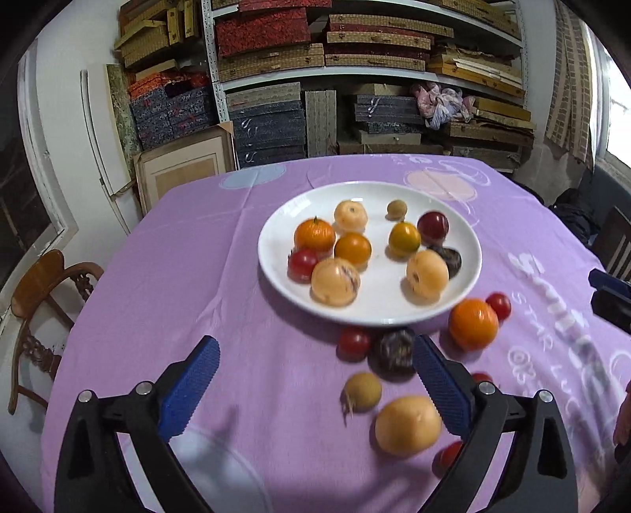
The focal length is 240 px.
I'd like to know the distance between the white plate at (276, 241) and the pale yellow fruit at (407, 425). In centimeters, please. 23.5
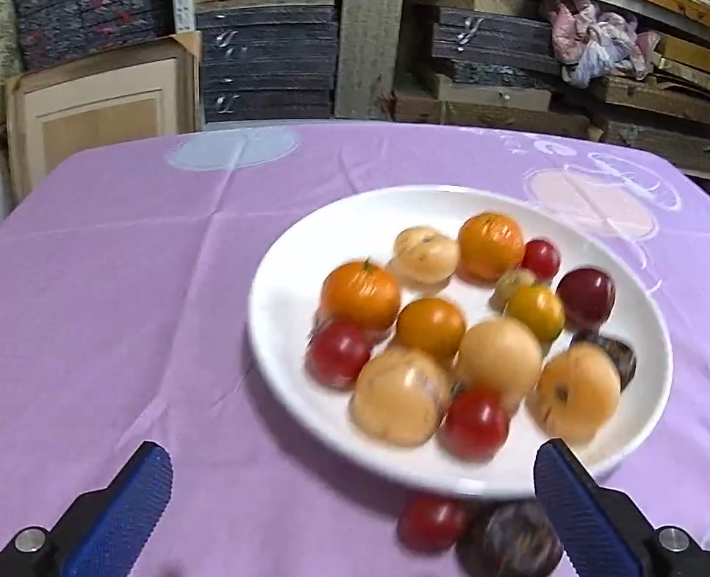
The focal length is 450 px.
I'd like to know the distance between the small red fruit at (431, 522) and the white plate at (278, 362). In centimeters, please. 10.9
